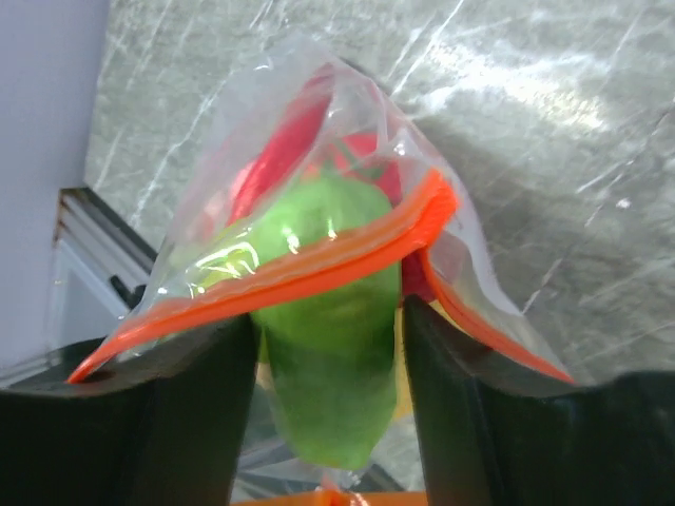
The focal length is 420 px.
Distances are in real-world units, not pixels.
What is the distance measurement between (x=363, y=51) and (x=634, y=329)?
0.785 feet

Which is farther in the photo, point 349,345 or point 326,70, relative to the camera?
point 326,70

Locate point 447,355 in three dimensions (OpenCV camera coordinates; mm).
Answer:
(22, 22, 88)

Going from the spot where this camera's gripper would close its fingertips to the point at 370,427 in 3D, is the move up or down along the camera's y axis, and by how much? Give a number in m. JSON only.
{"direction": "down", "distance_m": 0.047}

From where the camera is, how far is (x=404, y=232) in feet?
0.402

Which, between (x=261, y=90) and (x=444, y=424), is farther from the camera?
(x=261, y=90)

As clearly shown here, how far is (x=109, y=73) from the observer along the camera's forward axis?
45.9 centimetres

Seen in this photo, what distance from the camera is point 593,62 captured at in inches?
8.43

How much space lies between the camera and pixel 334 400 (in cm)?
14.3

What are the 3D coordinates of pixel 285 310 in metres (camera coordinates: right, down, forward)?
(-0.019, 0.019, 0.132)

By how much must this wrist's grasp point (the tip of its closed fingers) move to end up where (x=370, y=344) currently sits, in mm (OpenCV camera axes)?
(14, 13, -11)

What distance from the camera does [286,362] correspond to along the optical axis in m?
0.139

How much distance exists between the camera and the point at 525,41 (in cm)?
23.0

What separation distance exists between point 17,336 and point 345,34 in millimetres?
637

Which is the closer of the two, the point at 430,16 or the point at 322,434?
the point at 322,434

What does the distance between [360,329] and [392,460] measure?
0.235 meters

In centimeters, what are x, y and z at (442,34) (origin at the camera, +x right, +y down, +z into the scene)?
(6.0, -13.4, 25.4)

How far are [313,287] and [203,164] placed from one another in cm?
31.4

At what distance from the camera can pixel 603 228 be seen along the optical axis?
0.222m

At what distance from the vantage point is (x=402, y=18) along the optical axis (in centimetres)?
26.6

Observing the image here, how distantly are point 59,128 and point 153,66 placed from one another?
0.571 ft

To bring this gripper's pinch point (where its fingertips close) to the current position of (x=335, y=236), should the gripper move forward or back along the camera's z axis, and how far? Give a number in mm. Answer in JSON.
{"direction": "back", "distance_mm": 22}

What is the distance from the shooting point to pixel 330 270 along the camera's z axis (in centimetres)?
11.6

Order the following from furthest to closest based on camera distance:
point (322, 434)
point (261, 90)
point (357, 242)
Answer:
point (261, 90)
point (322, 434)
point (357, 242)

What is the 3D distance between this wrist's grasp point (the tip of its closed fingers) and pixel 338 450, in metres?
0.056

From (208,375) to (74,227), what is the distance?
0.568 metres

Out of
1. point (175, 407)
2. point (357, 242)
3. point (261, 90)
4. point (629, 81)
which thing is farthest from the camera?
point (261, 90)
